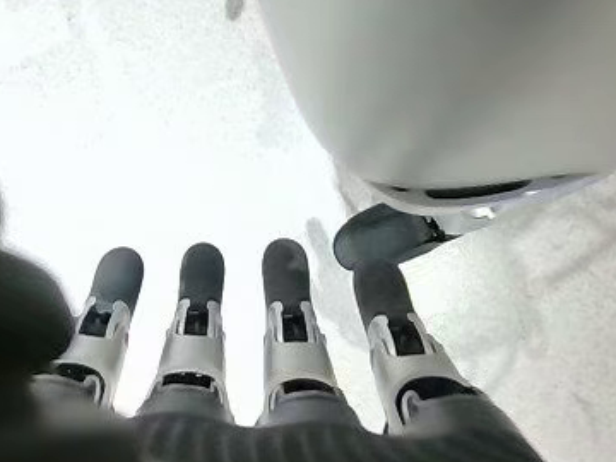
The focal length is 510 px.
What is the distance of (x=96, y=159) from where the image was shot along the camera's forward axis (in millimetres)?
605

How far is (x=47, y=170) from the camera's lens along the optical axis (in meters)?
0.60

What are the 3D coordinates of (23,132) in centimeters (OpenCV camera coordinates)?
(-35.6, -12.8, 60.2)

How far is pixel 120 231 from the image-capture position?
1.980ft

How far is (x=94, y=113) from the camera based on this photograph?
60.4 cm

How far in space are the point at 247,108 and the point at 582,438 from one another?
49.1cm

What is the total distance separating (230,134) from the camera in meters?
0.60

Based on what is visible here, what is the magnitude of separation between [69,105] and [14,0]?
5.40 inches

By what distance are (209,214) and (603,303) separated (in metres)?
0.41

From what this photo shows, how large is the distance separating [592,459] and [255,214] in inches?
16.77

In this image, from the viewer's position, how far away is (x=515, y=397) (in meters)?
0.56

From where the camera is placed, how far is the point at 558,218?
558mm

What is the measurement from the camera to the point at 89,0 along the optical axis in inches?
23.46

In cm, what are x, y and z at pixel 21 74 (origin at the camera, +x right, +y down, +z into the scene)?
(-35.3, -19.8, 60.0)

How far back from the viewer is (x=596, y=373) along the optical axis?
0.55m

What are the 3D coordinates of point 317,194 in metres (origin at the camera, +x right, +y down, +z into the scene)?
(0.009, -0.040, 0.594)
